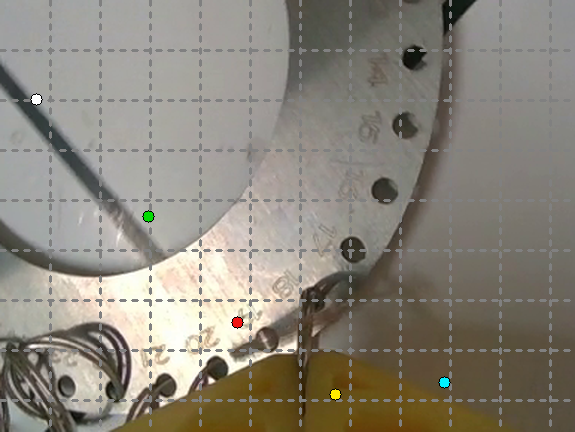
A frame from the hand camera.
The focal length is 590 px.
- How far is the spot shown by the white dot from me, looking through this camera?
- 12.6 centimetres.
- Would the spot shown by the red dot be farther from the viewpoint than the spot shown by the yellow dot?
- Yes.
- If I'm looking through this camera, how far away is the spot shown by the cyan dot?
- 10.2 centimetres.
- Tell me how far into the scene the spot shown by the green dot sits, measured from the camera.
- 11.8 centimetres.
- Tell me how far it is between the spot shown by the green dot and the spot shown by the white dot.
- 3.7 centimetres.
